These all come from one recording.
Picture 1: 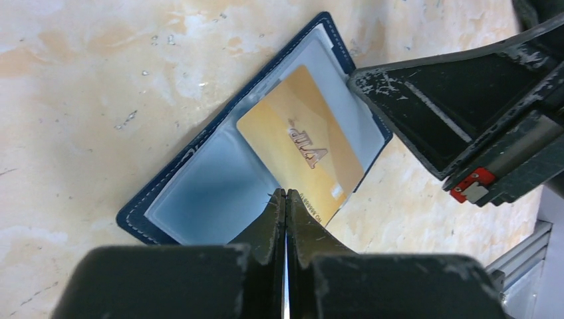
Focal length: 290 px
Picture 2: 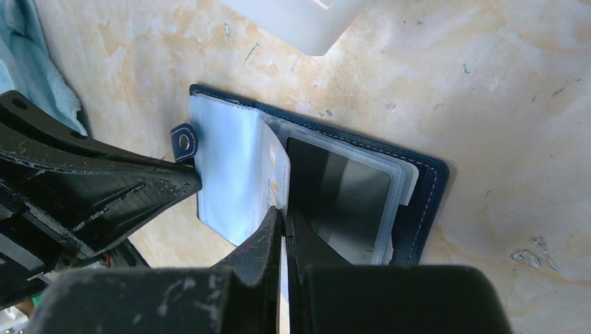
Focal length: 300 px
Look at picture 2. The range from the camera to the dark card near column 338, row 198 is 13.7 centimetres.
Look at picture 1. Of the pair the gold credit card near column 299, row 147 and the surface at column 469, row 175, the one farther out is the gold credit card near column 299, row 147.
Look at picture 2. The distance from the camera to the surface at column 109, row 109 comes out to 30.7 centimetres.
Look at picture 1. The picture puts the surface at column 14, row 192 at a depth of 10.9 centimetres.
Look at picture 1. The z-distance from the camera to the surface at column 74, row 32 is 11.0 centimetres.
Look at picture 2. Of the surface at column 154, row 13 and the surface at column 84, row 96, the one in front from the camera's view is the surface at column 154, row 13.
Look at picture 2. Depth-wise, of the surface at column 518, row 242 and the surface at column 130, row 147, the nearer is the surface at column 518, row 242.
